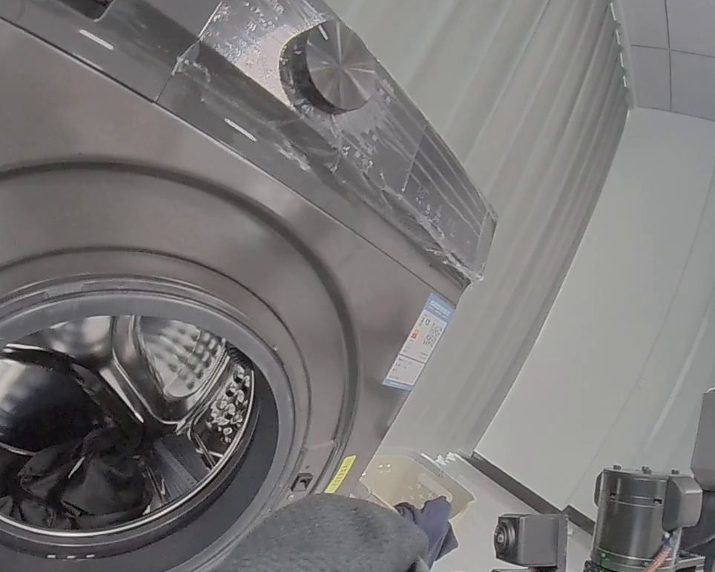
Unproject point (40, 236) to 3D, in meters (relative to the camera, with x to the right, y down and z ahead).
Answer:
(-0.168, -0.029, 0.168)

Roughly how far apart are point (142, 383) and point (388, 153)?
0.485 metres

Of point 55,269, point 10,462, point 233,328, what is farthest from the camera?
point 10,462

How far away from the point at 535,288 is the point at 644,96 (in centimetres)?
172.6

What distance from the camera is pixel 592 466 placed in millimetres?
1921

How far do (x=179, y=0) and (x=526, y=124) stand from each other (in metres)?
1.548

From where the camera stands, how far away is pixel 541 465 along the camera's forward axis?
205.4 cm

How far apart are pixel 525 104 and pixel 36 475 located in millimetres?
1713

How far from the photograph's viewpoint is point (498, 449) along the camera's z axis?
222.0cm

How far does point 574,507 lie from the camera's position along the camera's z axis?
191.0 centimetres

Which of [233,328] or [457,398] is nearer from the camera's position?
[233,328]

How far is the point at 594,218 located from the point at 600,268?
0.347 metres

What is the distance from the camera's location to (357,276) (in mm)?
322

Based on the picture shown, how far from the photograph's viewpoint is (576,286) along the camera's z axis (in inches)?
88.17

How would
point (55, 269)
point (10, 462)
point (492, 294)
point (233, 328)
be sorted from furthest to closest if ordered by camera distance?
point (492, 294)
point (10, 462)
point (233, 328)
point (55, 269)

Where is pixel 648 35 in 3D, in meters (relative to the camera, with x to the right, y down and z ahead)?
(1.736, -1.523, 1.751)

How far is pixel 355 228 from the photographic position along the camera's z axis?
0.300 meters

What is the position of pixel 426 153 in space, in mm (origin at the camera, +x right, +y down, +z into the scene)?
(60, -116, 326)

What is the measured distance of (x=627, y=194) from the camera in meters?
2.197

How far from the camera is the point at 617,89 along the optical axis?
2072 mm

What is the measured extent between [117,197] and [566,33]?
6.363ft

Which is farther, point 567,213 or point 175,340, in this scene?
point 567,213

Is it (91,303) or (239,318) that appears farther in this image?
(239,318)
